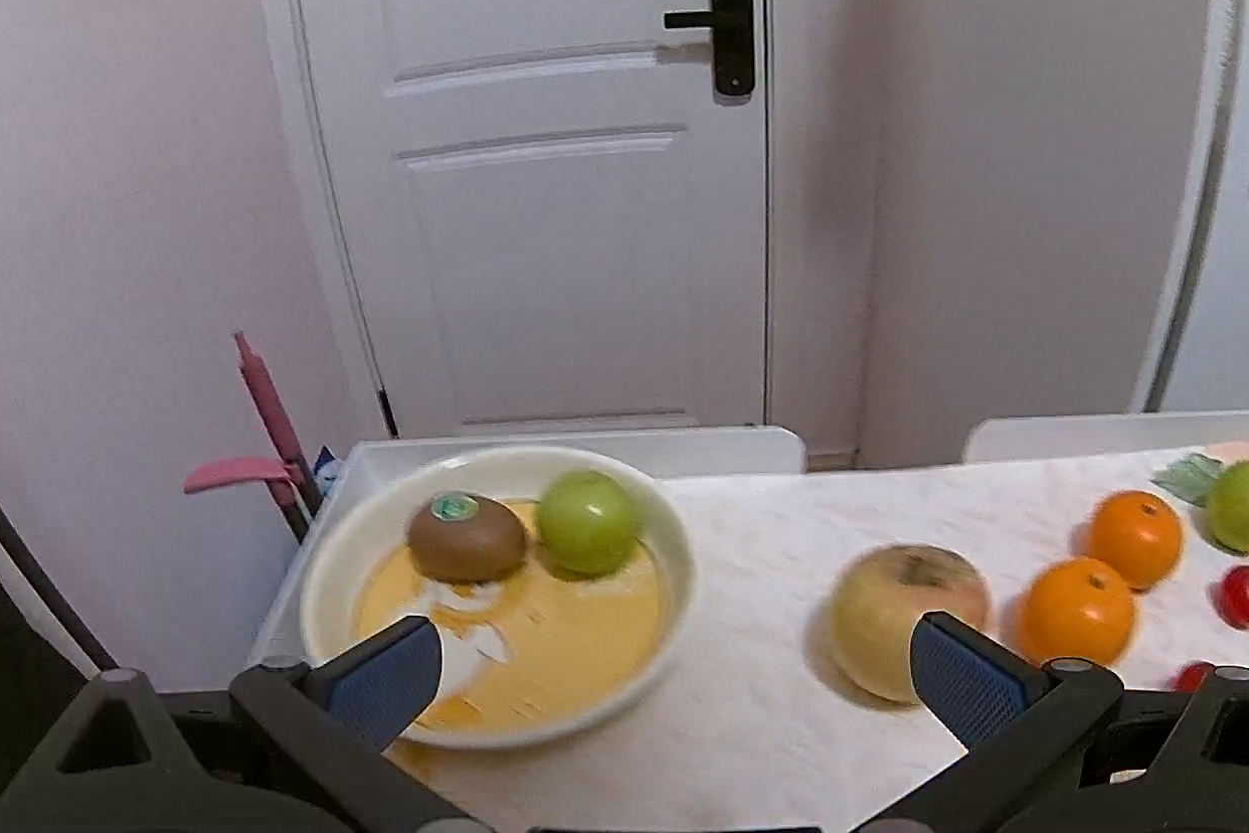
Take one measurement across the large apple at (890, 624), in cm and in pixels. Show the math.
Physical span ≈ 7.3 cm
Opposite edges: (842, 675), (959, 555)
Span in the image = √((959 - 842)² + (675 - 555)²) = 168 px
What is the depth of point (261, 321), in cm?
106.0
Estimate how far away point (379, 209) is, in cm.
119.5
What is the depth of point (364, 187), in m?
1.168
